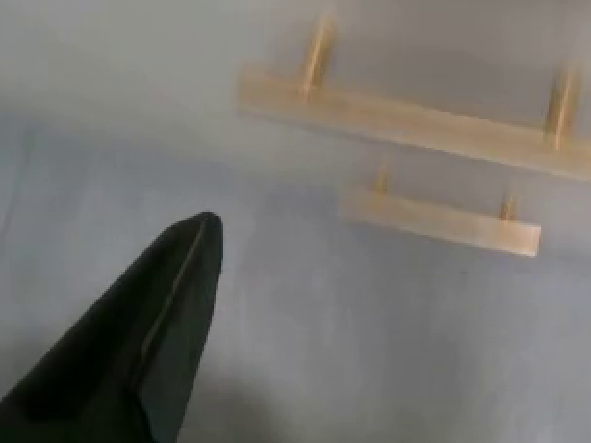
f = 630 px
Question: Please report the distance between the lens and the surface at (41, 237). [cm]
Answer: 73.5

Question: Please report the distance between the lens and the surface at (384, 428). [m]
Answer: 0.619

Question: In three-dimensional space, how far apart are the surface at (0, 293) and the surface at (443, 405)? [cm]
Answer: 48.4

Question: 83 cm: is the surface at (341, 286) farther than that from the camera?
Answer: No.

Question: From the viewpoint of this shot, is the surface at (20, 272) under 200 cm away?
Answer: Yes.

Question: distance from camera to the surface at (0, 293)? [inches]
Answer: 29.0

